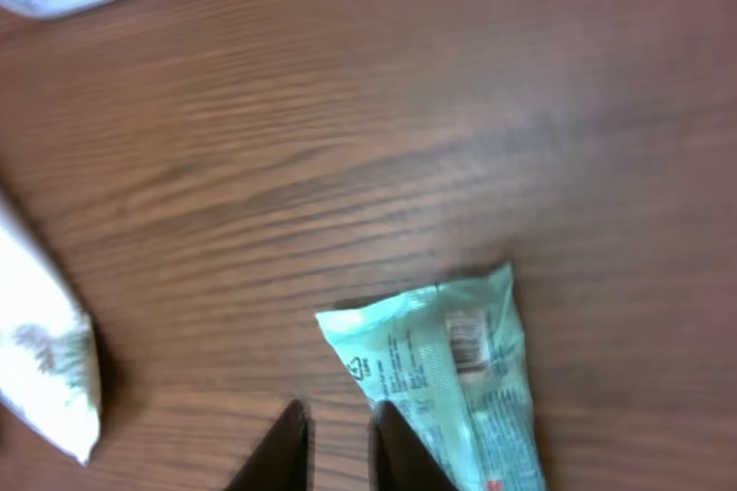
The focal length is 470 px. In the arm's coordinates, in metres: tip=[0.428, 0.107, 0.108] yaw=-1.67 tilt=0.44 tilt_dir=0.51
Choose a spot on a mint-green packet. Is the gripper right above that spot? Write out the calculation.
Mint-green packet: pixel (427, 345)
Going straight down, the gripper lands at: (404, 322)
Error right in the picture ≈ 0.010 m
Error up in the picture ≈ -0.008 m
Picture right, in the arm's axes = (cos(yaw), sin(yaw)) = (cos(-1.67), sin(-1.67)) = (-0.099, -0.995)
Picture up, in the arm's axes = (-sin(yaw), cos(yaw)) = (0.995, -0.099)
Move = error right * picture right + error up * picture up = 0.010 * (-0.099, -0.995) + (-0.008) * (0.995, -0.099) = (-0.009, -0.009) m
Goal = tip + move = (0.428, 0.107) + (-0.009, -0.009) = (0.419, 0.098) m
Distance to move = sqrt((-0.009)^2 + (-0.009)^2) = 0.013 m
Lined up (within 0.02 m)? 0.013 < 0.02, so yes
